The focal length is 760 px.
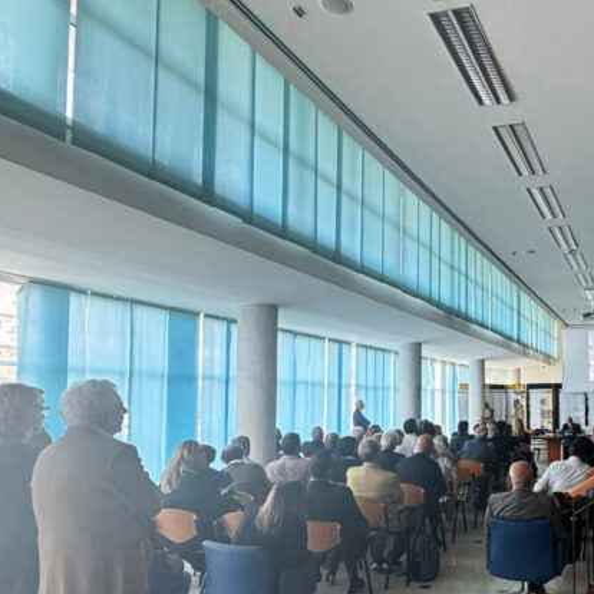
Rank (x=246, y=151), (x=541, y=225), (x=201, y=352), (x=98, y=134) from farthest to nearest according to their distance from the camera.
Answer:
(x=201, y=352)
(x=541, y=225)
(x=246, y=151)
(x=98, y=134)

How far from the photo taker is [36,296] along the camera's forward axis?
7533 millimetres

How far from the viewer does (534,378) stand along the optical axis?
28443mm

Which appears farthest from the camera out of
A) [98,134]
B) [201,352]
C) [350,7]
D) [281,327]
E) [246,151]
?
[281,327]

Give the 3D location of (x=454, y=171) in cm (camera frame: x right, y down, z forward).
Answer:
(131, -105, 624)

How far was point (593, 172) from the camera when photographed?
6.12 metres

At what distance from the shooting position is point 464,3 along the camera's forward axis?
11.8 feet

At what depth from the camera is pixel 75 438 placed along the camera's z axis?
116 inches

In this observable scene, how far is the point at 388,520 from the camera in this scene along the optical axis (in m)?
5.60

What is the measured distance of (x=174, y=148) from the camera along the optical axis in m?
5.28

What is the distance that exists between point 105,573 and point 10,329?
4920 millimetres

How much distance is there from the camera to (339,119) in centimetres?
516

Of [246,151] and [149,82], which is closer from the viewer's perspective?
[149,82]

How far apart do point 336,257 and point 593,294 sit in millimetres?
7867

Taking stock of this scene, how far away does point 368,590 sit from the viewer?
17.9ft

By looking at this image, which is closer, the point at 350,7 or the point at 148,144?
the point at 350,7

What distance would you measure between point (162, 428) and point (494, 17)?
650 cm

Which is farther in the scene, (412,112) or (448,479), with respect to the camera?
(448,479)

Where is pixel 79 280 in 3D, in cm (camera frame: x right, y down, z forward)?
(-205, -15, 755)

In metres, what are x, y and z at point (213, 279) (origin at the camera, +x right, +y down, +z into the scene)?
(-0.75, -0.16, 7.14)

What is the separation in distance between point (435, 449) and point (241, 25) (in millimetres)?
4398

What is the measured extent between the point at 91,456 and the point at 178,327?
257 inches

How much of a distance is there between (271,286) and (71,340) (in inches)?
82.3
